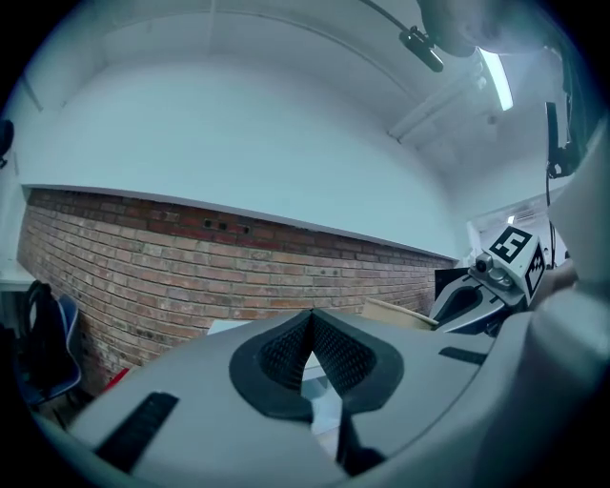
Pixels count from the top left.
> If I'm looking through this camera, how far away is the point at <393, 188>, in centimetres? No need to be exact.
Approximately 113 centimetres.
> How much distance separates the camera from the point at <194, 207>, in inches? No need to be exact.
Looks like 24 inches.
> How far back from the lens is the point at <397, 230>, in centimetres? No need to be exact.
Roughly 103 centimetres.
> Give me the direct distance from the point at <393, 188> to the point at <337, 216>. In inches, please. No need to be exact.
Straight line: 30 inches.
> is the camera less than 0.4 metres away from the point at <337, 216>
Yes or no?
no
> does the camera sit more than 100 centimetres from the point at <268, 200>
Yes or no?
no
